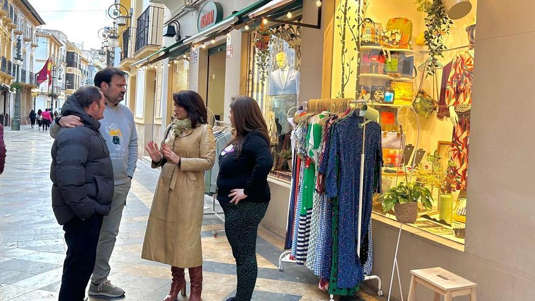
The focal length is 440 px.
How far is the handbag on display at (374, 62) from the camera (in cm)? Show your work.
Endpoints: (360, 60), (385, 60)
Physical span ≈ 30.0 cm
Apparent span = 385 − 360 = 25 px
Depth = focal length × physical span ÷ apparent span = 440 × 30.0 ÷ 25 = 528.0 cm
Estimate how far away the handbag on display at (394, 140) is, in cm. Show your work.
Endpoints: (381, 140), (404, 140)
Physical span ≈ 25.7 cm
Apparent span = 404 − 381 = 23 px
Depth = focal length × physical span ÷ apparent span = 440 × 25.7 ÷ 23 = 491.7 cm
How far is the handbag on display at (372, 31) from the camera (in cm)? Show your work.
Endpoints: (368, 17), (368, 45)
Physical span ≈ 32.3 cm
Apparent span = 45 − 17 = 28 px
Depth = focal length × physical span ÷ apparent span = 440 × 32.3 ÷ 28 = 507.6 cm
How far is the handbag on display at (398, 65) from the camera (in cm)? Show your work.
Endpoints: (383, 64), (414, 64)
Physical span ≈ 35.5 cm
Apparent span = 414 − 383 = 31 px
Depth = focal length × physical span ÷ apparent span = 440 × 35.5 ÷ 31 = 503.9 cm
